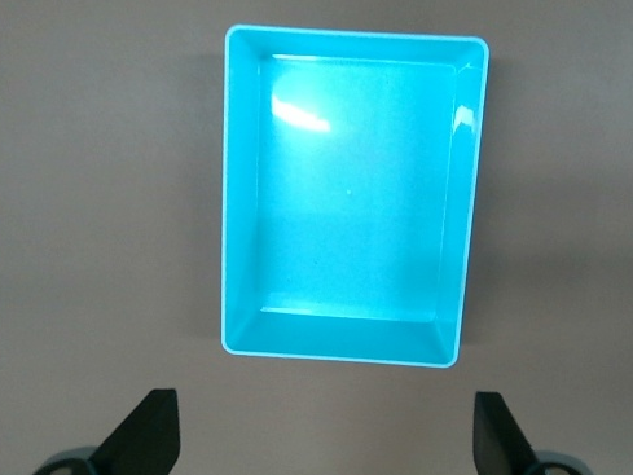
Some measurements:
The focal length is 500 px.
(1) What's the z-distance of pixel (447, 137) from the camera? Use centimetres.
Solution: It's about 55.6 centimetres away.
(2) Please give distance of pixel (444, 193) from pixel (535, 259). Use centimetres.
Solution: About 13.4 centimetres apart.
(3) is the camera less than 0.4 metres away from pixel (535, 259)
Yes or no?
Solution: No.
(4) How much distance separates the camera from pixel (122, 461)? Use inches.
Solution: Roughly 4.8 inches from the viewpoint.
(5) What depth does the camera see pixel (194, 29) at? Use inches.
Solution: Approximately 21.9 inches.
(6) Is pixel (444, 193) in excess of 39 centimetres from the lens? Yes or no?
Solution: Yes.
